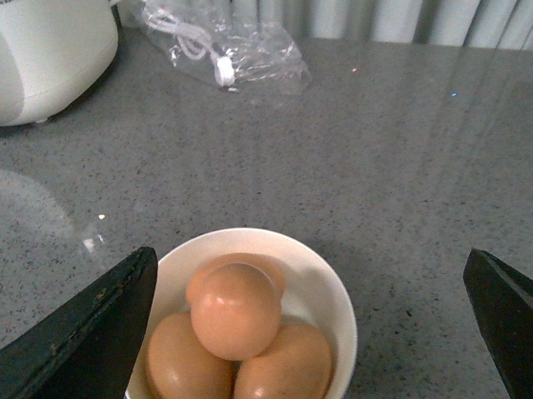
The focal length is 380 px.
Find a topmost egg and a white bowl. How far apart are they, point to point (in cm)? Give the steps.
Topmost egg: pixel (236, 308), depth ~ 16.4 cm
White bowl: pixel (345, 314), depth ~ 19.7 cm
Gap across the image ~ 5.5 cm
Depth gap = 19.7 - 16.4 = 3.3 cm
Straight-line distance = sqrt(gap across the image**2 + depth gap**2) = sqrt(5.5**2 + 3.3**2) = 6.4 cm
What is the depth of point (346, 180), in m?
0.335
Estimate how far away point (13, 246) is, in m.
0.278
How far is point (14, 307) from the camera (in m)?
0.244
